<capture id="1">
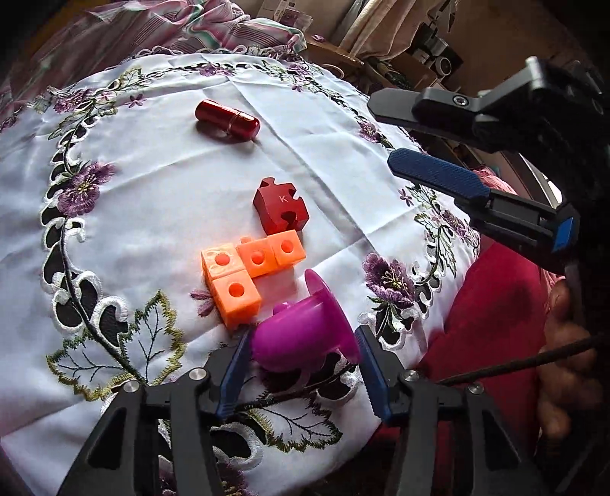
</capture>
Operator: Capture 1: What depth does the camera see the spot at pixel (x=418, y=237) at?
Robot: 10 inches
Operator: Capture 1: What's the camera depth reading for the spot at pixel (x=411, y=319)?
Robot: 7 inches
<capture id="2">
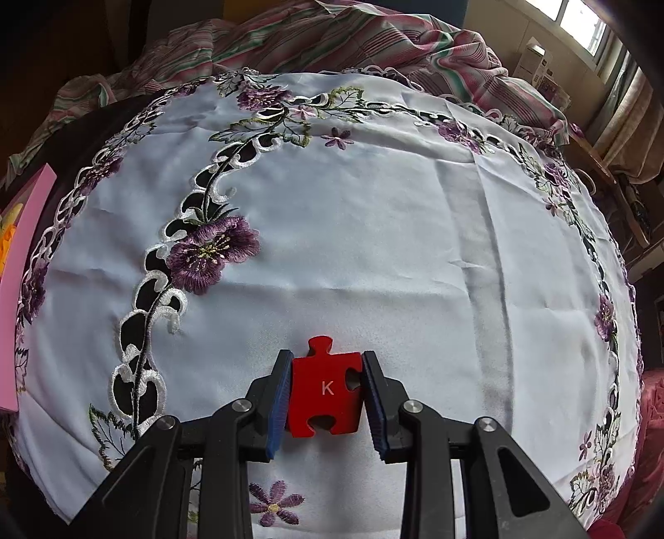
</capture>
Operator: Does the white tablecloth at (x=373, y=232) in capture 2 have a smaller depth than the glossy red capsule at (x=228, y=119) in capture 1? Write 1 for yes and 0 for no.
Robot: 1
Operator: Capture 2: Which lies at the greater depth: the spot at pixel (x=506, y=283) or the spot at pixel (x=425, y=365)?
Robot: The spot at pixel (x=506, y=283)
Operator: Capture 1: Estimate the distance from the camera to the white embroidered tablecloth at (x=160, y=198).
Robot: 6 inches
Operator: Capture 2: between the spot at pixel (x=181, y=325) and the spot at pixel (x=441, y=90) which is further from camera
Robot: The spot at pixel (x=441, y=90)
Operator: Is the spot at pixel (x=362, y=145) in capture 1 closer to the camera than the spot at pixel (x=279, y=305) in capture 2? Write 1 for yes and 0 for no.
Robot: 0
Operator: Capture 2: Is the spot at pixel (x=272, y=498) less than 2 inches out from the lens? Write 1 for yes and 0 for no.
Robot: 0
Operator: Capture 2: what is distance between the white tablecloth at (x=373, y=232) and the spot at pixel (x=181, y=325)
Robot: 5 inches
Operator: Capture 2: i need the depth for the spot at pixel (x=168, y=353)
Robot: 5 inches
